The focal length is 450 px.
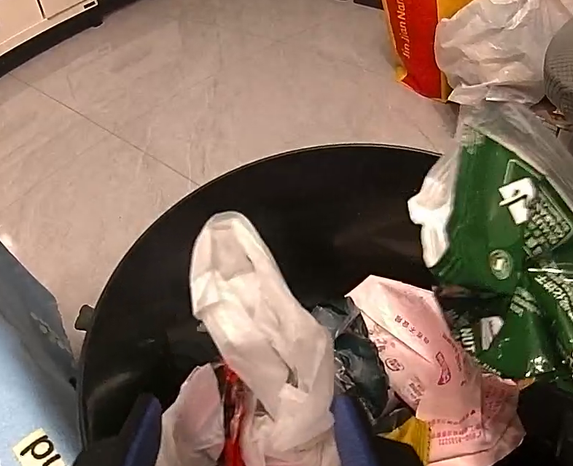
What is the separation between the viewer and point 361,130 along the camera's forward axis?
0.971m

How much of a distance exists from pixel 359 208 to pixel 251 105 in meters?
0.885

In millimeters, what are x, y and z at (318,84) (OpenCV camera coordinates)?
(87, -383, 1115)

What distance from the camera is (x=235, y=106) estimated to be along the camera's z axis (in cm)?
106.4

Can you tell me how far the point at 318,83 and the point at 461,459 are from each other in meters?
1.068

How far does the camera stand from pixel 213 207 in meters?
0.208

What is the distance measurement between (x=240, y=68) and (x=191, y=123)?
11.39 inches

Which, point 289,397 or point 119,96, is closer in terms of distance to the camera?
point 289,397

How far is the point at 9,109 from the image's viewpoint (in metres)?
1.225

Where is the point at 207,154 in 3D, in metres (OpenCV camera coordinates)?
(-0.165, -0.170, 0.941)

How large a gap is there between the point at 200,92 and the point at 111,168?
33.6cm

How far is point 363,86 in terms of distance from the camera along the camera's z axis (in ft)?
3.618

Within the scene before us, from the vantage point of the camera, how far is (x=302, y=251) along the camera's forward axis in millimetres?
246

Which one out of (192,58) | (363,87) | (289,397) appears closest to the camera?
(289,397)

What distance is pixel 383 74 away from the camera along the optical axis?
1147mm

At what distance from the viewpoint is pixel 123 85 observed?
1208mm

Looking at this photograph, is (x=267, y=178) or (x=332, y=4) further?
(x=332, y=4)
